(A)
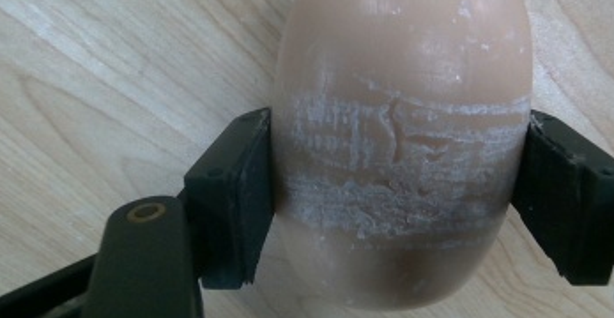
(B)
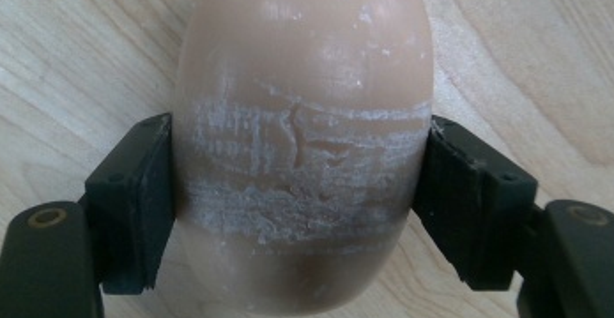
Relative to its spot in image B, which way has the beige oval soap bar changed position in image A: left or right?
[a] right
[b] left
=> a
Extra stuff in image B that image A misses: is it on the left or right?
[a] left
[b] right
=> b
